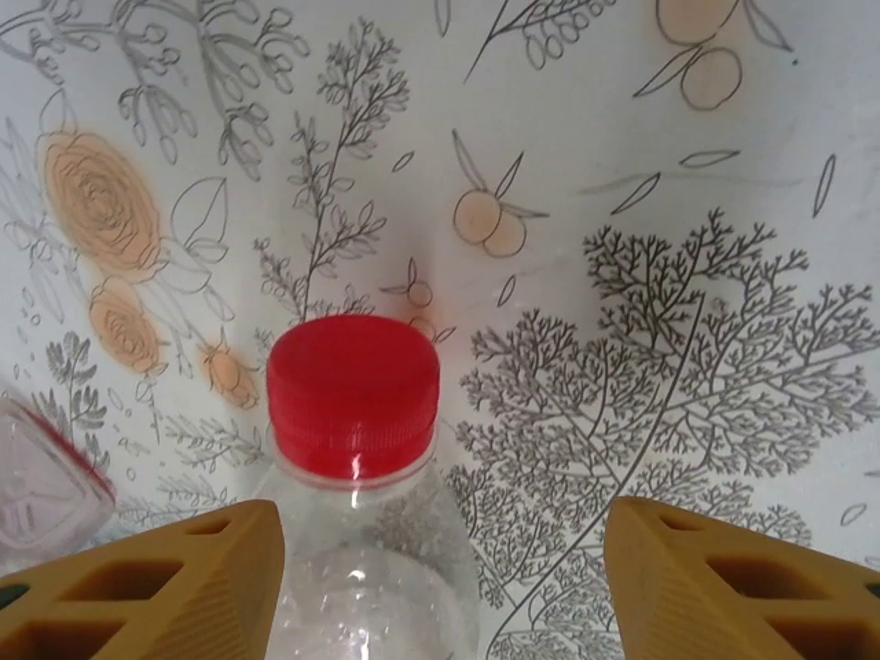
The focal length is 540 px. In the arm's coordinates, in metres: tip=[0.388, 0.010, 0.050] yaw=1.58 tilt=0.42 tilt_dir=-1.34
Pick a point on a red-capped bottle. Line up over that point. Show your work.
Red-capped bottle: pixel (367, 415)
Going straight down, the gripper lands at: (510, 401)
Offset right in the image ≈ -0.014 m
Offset up in the image ≈ 0.019 m, ignoring height (the point only appears below the landing spot because of the viewpoint)
Image right, in the arm's axes = (cos(yaw), sin(yaw)) = (cos(1.58), sin(1.58)) = (-0.009, 1.000)
Image up, in the arm's axes = (-sin(yaw), cos(yaw)) = (-1.000, -0.009)
Move = offset right × image right + offset up × image up = -0.014 × (-0.009, 1.000) + 0.019 × (-1.000, -0.009) = (-0.019, -0.014) m
Target = tip + move = (0.388, 0.010) + (-0.019, -0.014) = (0.369, -0.004) m
Length of the move = √((-0.019)² + (-0.014)²) = 0.024 m
Already lined up (within 0.02 m)? 0.024 ≥ 0.02, so no
